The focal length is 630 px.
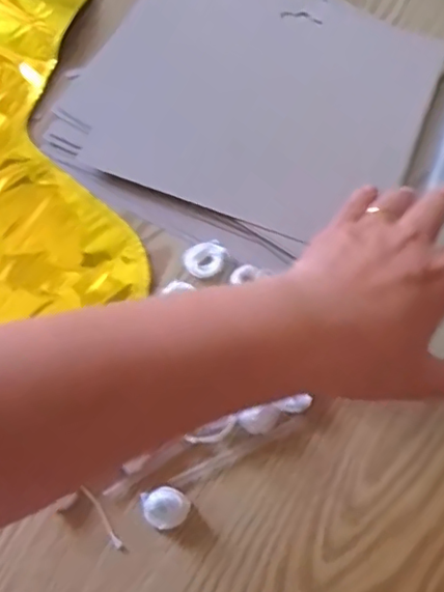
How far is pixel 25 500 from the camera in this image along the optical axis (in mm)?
232

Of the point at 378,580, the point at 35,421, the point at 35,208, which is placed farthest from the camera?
the point at 35,208

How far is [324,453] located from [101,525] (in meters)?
0.123

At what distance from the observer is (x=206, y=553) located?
0.324 metres

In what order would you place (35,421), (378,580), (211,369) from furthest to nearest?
(378,580) → (211,369) → (35,421)

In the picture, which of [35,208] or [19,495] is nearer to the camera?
[19,495]

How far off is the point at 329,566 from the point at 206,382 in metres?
0.140

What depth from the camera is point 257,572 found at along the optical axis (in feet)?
1.054

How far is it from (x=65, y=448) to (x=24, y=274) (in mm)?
178

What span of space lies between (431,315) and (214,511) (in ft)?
0.488

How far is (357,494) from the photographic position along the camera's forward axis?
33.2 centimetres

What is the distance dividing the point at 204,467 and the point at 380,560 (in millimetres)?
99

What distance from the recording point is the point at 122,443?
0.240m

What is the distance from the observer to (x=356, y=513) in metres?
0.328

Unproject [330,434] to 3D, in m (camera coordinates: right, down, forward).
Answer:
(0.058, 0.074, 0.342)

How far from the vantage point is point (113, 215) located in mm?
392

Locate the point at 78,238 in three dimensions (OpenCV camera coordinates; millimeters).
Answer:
(-88, -35, 385)

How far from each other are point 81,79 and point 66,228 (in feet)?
0.360

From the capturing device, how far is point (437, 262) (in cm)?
29.2

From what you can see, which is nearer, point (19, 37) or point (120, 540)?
point (120, 540)

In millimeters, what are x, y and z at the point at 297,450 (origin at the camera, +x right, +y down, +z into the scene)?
(40, 82, 340)

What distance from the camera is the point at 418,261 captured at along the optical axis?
29.0cm

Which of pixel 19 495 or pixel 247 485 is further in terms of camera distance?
pixel 247 485
